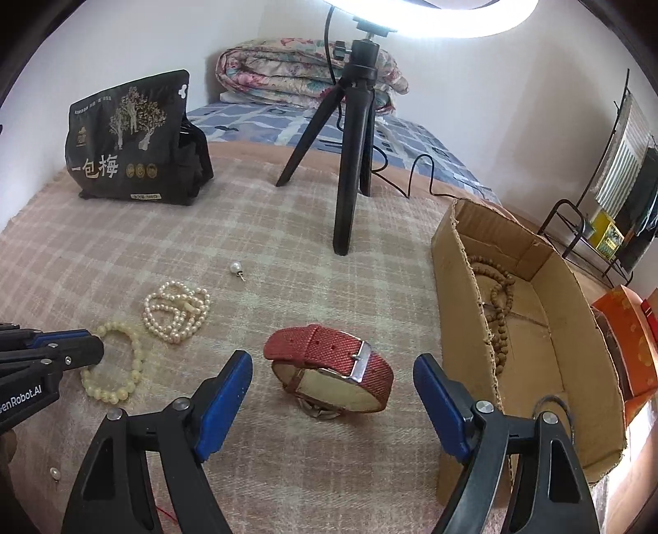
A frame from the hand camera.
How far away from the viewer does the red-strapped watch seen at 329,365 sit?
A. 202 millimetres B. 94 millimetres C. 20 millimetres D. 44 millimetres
B

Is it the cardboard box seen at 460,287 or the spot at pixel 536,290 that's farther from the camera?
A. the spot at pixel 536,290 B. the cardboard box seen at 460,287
A

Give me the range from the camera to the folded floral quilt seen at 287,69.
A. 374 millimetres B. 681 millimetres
B

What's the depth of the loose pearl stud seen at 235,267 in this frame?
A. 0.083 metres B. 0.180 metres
B

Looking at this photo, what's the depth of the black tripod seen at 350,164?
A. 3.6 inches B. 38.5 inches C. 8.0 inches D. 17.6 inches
C

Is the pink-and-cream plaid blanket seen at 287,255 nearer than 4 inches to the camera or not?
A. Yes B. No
B

